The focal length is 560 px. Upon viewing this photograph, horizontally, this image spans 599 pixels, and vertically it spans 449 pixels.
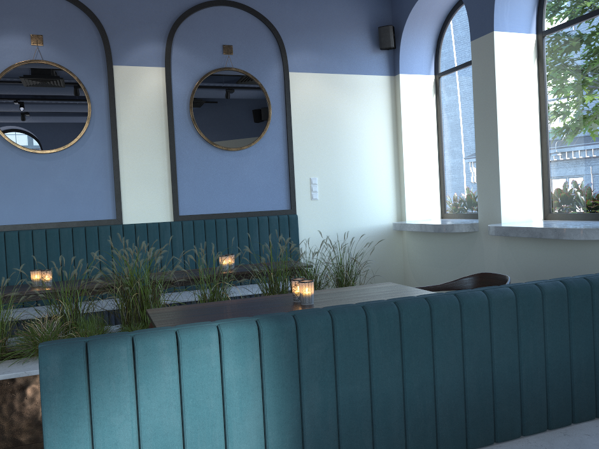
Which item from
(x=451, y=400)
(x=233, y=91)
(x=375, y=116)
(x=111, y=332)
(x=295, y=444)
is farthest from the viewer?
(x=375, y=116)

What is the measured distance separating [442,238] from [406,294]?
2.98 metres

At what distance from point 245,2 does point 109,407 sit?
5.25 metres

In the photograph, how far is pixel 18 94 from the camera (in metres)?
5.15

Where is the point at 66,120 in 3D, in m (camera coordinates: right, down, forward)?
(-2.17, -0.97, 5.29)

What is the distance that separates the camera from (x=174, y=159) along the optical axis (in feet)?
18.5

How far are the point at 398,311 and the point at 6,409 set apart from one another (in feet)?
7.53

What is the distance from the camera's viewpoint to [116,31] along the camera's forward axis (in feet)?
17.8

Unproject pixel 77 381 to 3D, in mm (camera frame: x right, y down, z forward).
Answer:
(-538, 383, 1387)

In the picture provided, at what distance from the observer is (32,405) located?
2986mm

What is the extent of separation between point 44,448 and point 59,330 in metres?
2.10

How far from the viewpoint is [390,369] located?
1.68 m

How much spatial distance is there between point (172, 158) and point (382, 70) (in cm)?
261

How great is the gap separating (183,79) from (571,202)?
3.82 m

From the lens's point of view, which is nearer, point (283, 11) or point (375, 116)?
point (283, 11)

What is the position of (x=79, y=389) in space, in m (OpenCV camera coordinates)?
(-0.53, 0.40, 1.39)

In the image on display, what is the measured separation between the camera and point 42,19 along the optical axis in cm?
522

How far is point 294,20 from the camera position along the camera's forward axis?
6059 mm

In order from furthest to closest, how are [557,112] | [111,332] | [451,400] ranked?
[557,112] > [111,332] > [451,400]

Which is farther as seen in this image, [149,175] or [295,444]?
[149,175]

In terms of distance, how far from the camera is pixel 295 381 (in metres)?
1.58

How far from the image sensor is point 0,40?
5106 mm

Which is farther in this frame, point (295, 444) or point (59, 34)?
point (59, 34)
